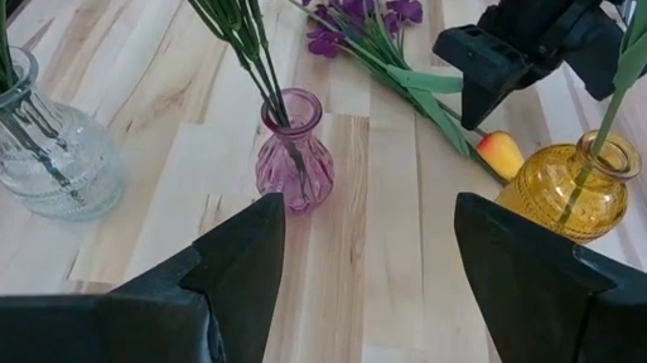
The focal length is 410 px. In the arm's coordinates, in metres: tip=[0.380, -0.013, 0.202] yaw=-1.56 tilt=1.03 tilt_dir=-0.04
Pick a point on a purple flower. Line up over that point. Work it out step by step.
Purple flower: pixel (406, 6)
Going straight down, the gripper lands: below the picture
Gap right in the picture: about 0.092 m
Gap up in the picture: about 0.378 m
Picture right, in the arm's axes = (cos(yaw), sin(yaw)) = (cos(-1.56), sin(-1.56)) = (0.011, -1.000)
Picture up, in the arm's axes = (-sin(yaw), cos(yaw)) = (1.000, 0.011)
Move = gap right * picture right + gap up * picture up = 0.092 * (0.011, -1.000) + 0.378 * (1.000, 0.011) = (0.379, -0.088) m
Target = tip + move = (0.380, -0.013) + (0.379, -0.088) = (0.759, -0.101) m
Length of the move = sqrt(0.379^2 + (-0.088)^2) = 0.389 m
Lined up before the move (within 0.02 m)? 0.389 >= 0.02, so no
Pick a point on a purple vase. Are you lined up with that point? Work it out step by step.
Purple vase: pixel (294, 163)
Going straight down, the gripper lands: below the picture
Gap right in the picture: about -0.027 m
Gap up in the picture: about 0.113 m
Picture right, in the arm's axes = (cos(yaw), sin(yaw)) = (cos(-1.56), sin(-1.56)) = (0.011, -1.000)
Picture up, in the arm's axes = (-sin(yaw), cos(yaw)) = (1.000, 0.011)
Move = gap right * picture right + gap up * picture up = -0.027 * (0.011, -1.000) + 0.113 * (1.000, 0.011) = (0.113, 0.028) m
Target = tip + move = (0.380, -0.013) + (0.113, 0.028) = (0.493, 0.015) m
Length of the move = sqrt(0.113^2 + 0.028^2) = 0.116 m
Lined up (within 0.02 m)? 0.116 >= 0.02, so no
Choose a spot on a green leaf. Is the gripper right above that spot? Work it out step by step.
Green leaf: pixel (420, 81)
Going straight down, the gripper lands: below the picture
Gap right in the picture: about 0.086 m
Gap up in the picture: about 0.234 m
Picture right, in the arm's axes = (cos(yaw), sin(yaw)) = (cos(-1.56), sin(-1.56)) = (0.011, -1.000)
Picture up, in the arm's axes = (-sin(yaw), cos(yaw)) = (1.000, 0.011)
Move = gap right * picture right + gap up * picture up = 0.086 * (0.011, -1.000) + 0.234 * (1.000, 0.011) = (0.235, -0.083) m
Target = tip + move = (0.380, -0.013) + (0.235, -0.083) = (0.615, -0.096) m
Length of the move = sqrt(0.235^2 + (-0.083)^2) = 0.249 m
Lined up (within 0.02 m)? 0.249 >= 0.02, so no
